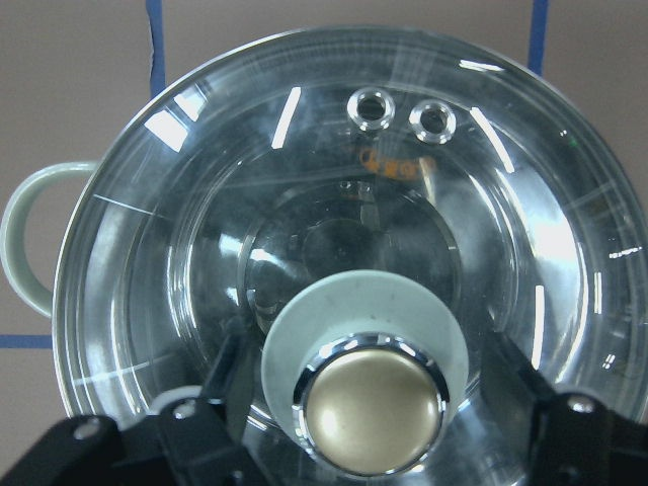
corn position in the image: Not in view.
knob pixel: (x=370, y=410)
